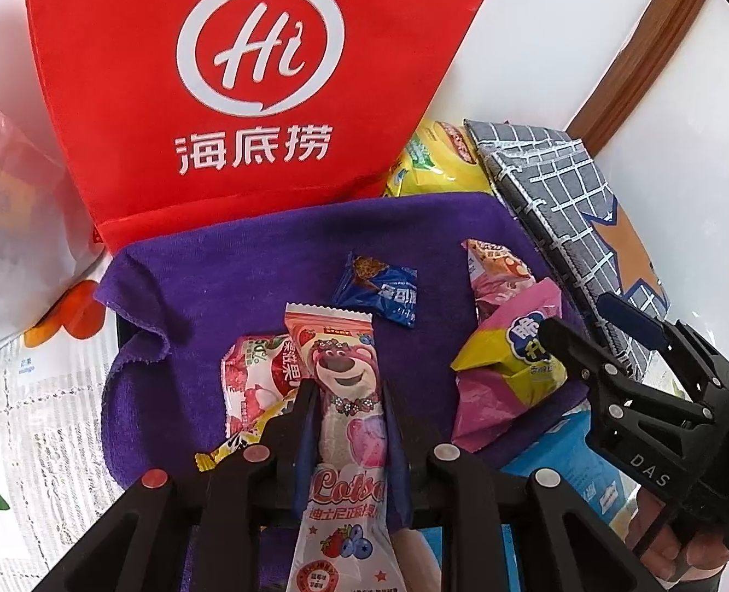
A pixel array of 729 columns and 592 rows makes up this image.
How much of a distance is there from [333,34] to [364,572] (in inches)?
8.53

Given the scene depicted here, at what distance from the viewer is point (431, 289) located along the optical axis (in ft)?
0.866

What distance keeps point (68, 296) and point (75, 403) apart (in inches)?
3.35

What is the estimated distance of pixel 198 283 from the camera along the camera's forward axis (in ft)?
0.689

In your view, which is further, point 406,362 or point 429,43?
point 406,362

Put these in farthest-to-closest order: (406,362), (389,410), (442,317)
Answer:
(442,317) > (406,362) > (389,410)

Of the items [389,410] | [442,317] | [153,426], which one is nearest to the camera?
[389,410]

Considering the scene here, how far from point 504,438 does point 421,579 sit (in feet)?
0.356

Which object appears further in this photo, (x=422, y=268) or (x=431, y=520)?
(x=422, y=268)

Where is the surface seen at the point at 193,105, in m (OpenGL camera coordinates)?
(-0.086, 0.099, -0.136)

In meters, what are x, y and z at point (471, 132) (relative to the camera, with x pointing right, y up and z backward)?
(0.122, 0.184, -0.333)

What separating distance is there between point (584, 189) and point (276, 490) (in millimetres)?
491

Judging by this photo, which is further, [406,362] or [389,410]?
[406,362]

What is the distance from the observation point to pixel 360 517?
8.1 cm

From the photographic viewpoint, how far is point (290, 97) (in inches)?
6.18

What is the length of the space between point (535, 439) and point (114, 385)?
250 millimetres

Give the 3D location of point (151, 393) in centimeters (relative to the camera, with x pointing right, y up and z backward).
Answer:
(-11.6, -5.3, -15.2)

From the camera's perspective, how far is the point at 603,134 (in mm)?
443

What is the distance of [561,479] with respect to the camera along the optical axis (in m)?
0.063

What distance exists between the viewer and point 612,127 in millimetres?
423

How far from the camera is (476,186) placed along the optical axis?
12.70 inches

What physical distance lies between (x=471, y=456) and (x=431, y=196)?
0.802ft

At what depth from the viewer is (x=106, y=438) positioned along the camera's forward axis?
117mm
